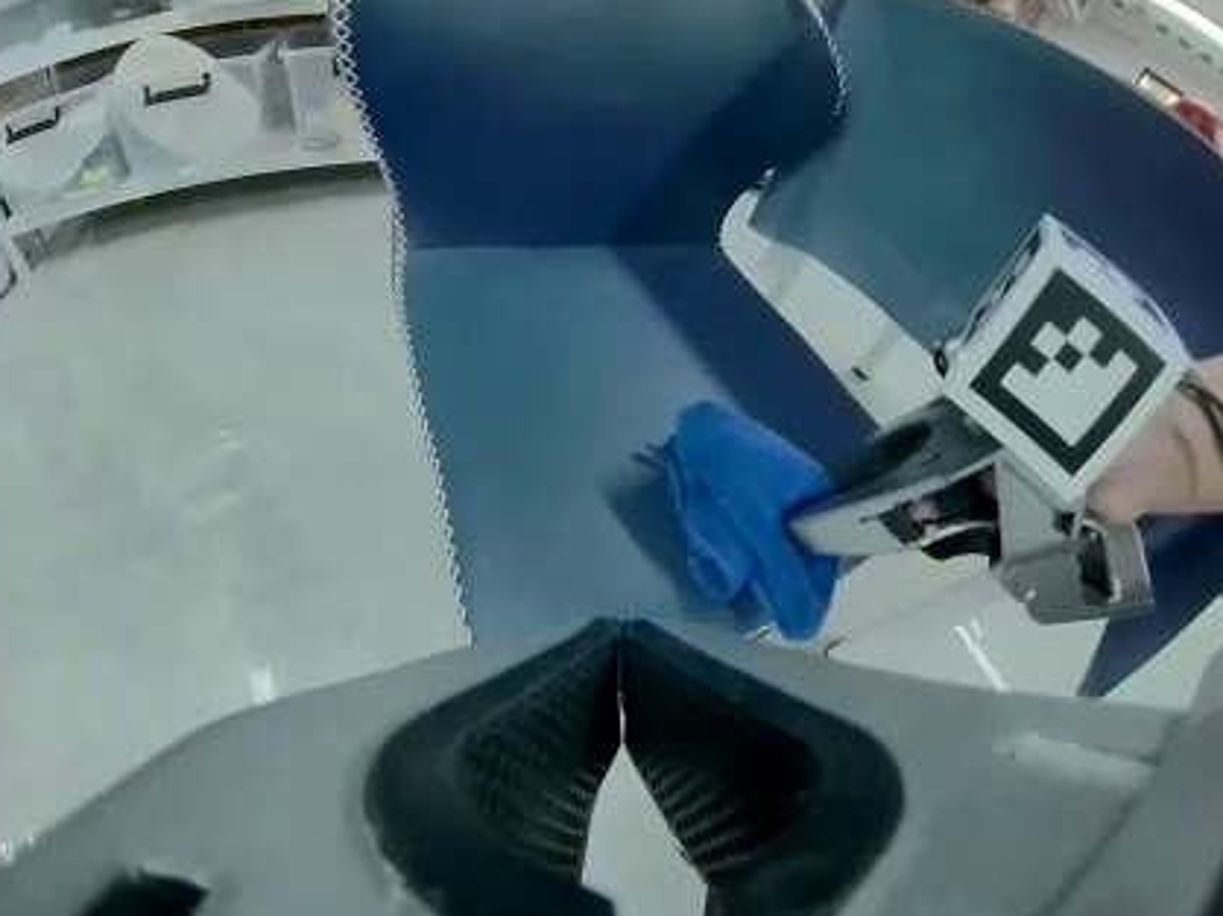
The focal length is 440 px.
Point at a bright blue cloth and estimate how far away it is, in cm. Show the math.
Pixel: (741, 510)
Endpoints: (709, 594), (791, 442)
Size in pixels = √((791 − 709)² + (594 − 442)²) = 173 px
True size ≈ 10.0 cm
Distance from the camera = focal length × true size / size in pixels = 440 × 10.0 / 173 = 25.4 cm
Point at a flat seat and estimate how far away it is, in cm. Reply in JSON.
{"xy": [563, 399], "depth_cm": 31.4}
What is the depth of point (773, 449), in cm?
24.2
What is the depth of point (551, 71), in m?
0.303
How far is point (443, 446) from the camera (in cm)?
26.9
